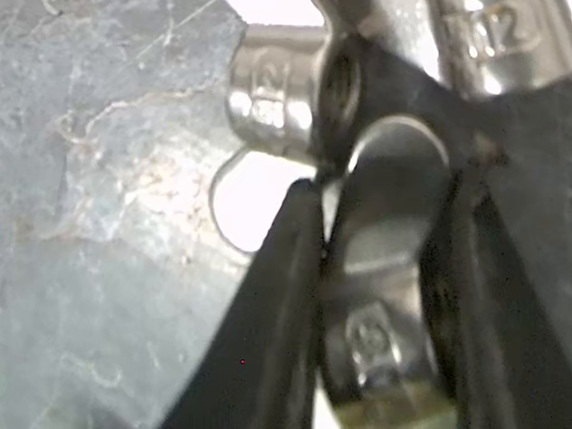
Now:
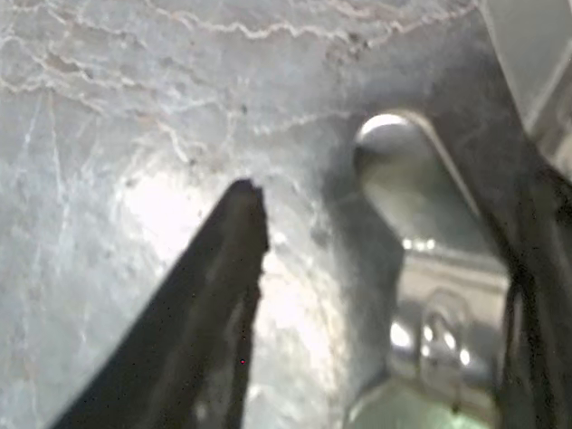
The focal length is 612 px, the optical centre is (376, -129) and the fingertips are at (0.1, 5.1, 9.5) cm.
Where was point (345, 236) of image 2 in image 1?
[195, 47]
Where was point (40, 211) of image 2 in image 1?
out of view
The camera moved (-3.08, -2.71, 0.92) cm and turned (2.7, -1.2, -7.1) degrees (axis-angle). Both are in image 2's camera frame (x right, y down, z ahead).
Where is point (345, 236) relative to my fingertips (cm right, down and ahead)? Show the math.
In image 1: (195, 47)
Lens distortion: small
With the camera's turn undone = (195, 47) rotated by (-2.7, 1.2, 7.1) degrees = (184, 54)
Shift in y = 54 - 236 = -182 px
Pixels from centre = 54 - (-129) = 183 px
Depth = (focal length · move down - pixels from centre · move ahead) / shift = (612 · (-2.71) - 183 · 0.92) / (-182) = (-1658.52 - 168.36) / (-182) = -1826.88 / (-182) = 10.0 cm
Right of the camera ≈ -0.5 cm
Down from the camera ≈ 5.5 cm
Offset = (right, down, depth) - fingertips = (-0.5, 5.5, 10.0) - (0.1, 5.1, 9.5) = (-0.6, 0.4, 0.5) cm
Is that point where the fingertips would close? yes
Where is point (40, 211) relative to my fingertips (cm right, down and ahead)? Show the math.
In image 1: out of view, so can't triangulate
Estimated depth ≈ 12.6 cm
Right of the camera ≈ -7.0 cm
Down from the camera ≈ 6.5 cm
Offset = (right, down, depth) - fingertips = (-7.0, 6.5, 12.6) - (0.1, 5.1, 9.5) = (-7.1, 1.4, 3.1) cm
Is that point where the fingertips would close? no
